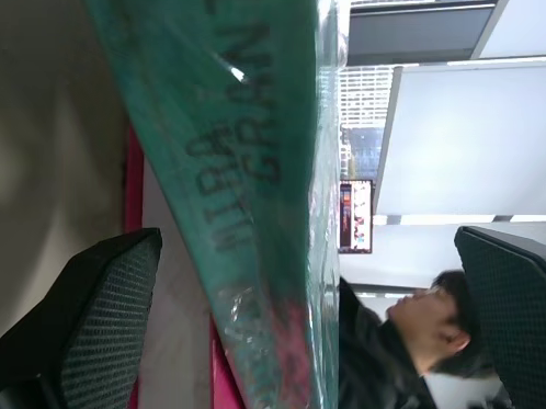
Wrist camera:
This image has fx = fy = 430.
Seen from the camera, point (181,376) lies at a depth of 0.128 metres.
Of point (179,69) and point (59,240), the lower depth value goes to point (179,69).
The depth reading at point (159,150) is 0.072 metres.
